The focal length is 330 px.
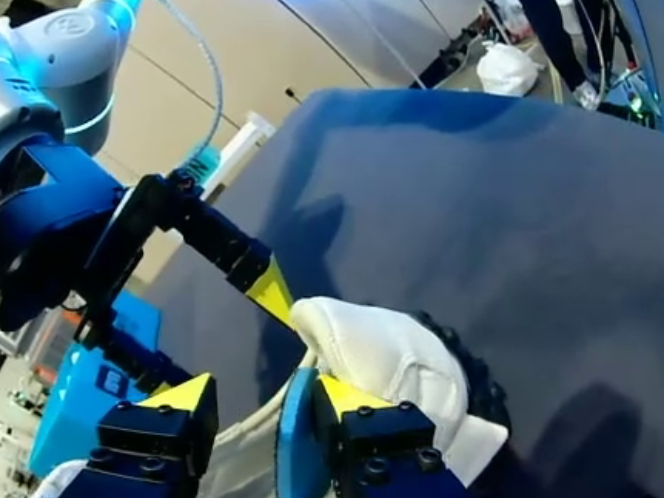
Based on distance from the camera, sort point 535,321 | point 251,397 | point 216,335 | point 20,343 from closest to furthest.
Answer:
point 535,321
point 251,397
point 216,335
point 20,343

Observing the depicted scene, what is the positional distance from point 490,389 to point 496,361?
0.017 meters

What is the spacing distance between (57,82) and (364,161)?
1.163ft

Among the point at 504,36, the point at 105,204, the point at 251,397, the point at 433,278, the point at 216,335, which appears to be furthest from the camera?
the point at 504,36

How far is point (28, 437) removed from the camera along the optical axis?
13.362 feet

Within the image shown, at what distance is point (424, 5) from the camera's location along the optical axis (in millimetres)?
1746

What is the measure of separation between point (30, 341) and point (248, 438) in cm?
329.8

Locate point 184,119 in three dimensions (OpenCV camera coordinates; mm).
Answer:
(-913, -843, 1811)

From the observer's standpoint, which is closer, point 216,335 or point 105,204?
point 105,204

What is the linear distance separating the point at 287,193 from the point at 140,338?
396 millimetres

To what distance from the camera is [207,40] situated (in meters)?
1.506

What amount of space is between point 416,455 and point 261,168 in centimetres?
74.1

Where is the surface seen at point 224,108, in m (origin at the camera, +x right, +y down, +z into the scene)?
(-0.624, -0.861, 1.772)

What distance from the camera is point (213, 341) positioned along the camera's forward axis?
0.411 metres

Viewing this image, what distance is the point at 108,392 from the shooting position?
1.240ft

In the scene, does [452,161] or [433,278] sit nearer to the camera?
[433,278]

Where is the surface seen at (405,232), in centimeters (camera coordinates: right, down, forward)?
(6.7, -1.5, 28.7)

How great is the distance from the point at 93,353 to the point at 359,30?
2.103m

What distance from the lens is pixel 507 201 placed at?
0.224 metres

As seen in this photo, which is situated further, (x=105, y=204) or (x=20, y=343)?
(x=20, y=343)

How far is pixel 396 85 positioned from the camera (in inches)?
77.94

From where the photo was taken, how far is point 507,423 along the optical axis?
0.458ft

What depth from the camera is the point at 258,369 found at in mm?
313
